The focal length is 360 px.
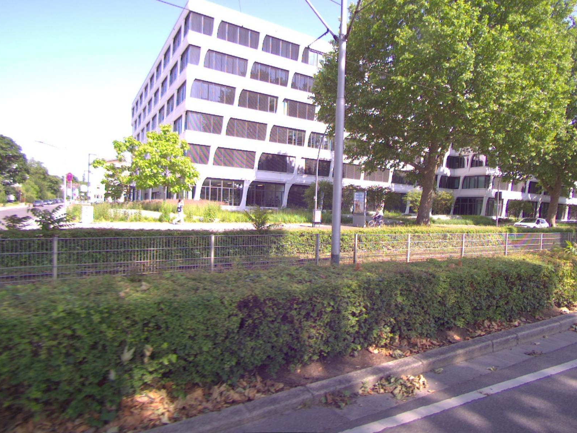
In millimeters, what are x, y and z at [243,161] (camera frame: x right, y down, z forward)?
(-5522, -6438, 43474)

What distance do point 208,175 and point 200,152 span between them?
2.69 meters

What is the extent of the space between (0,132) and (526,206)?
10474 centimetres

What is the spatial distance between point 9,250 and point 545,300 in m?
10.5

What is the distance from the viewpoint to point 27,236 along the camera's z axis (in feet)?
26.0

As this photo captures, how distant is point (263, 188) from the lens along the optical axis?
147 feet

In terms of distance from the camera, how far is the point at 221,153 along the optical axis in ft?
138

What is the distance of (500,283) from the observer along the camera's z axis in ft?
16.1

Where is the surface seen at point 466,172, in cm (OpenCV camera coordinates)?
(3071, -729, 6165)

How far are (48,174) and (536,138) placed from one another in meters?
32.9

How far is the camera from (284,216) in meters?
29.7

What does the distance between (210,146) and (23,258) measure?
34225 mm

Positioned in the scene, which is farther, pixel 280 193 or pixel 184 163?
pixel 280 193

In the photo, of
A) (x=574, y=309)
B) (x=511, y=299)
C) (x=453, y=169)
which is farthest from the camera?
(x=453, y=169)

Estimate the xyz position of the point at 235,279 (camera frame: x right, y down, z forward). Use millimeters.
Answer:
(-1011, 1150, 6765)

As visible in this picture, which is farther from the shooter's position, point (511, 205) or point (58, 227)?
point (511, 205)

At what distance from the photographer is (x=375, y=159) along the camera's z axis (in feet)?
106

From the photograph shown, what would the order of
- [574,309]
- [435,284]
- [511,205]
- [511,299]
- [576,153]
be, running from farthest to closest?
[511,205] → [576,153] → [574,309] → [511,299] → [435,284]

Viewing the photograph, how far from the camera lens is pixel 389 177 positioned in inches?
2207

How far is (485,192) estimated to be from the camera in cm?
5948

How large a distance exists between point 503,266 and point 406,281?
224 cm

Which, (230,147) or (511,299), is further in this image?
(230,147)

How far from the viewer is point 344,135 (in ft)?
26.9
